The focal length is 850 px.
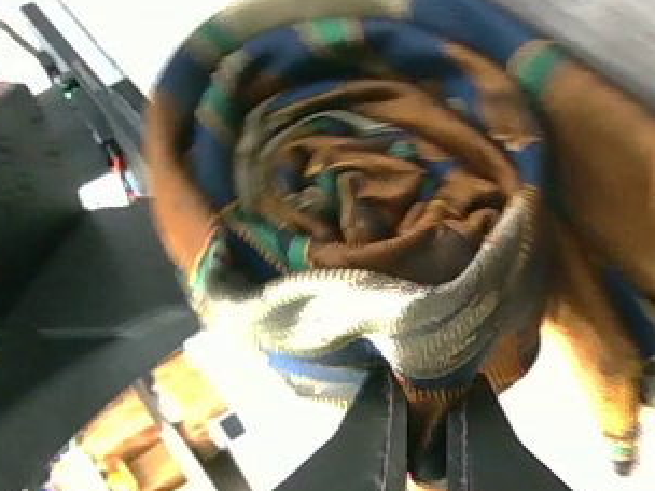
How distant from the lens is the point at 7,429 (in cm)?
18.0

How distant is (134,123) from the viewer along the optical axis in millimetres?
513

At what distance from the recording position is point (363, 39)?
145 mm

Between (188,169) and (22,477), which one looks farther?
(22,477)

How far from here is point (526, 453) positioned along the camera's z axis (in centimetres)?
9.7

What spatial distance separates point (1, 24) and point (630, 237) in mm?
582

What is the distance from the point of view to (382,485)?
3.54 inches

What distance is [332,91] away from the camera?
14.4 cm

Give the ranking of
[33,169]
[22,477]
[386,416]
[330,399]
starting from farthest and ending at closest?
[33,169]
[22,477]
[330,399]
[386,416]

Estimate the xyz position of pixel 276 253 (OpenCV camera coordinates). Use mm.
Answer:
(-7, 1, 127)

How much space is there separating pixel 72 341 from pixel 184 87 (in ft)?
0.23

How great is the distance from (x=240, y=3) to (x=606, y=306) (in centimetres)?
8.3

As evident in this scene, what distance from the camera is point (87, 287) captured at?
0.21 m

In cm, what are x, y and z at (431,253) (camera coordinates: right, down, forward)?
(1.5, 0.1, 12.0)

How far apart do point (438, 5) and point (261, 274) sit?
2.14 inches

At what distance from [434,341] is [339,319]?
0.043 feet

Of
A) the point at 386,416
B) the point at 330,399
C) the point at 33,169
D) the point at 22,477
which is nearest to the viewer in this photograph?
the point at 386,416

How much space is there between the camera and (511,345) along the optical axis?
12.6cm

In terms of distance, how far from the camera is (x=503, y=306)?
0.12 metres

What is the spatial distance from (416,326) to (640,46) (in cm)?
5.0

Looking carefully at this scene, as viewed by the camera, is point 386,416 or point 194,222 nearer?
point 386,416

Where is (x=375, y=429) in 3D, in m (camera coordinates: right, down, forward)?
(0.006, 0.024, 0.108)
